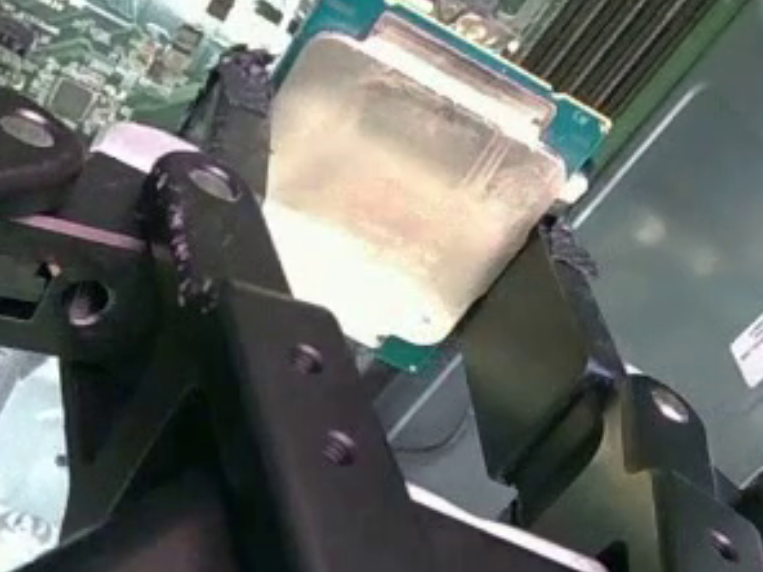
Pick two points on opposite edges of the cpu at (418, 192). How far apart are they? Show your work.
Real span ≈ 4.2 cm
Opposite edges: (271, 108), (517, 249)
Apparent span = √((517 - 271)² + (249 - 108)²) = 284 px
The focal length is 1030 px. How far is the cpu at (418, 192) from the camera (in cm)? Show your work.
Distance from the camera = focal length × real span / apparent span = 1030 × 4.2 / 284 = 15.2 cm
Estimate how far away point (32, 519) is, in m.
0.32
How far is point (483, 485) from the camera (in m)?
0.33
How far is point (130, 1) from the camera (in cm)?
31.0
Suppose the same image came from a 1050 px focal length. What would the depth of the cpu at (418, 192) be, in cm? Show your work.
Distance from the camera = focal length × real span / apparent span = 1050 × 4.2 / 284 = 15.5 cm
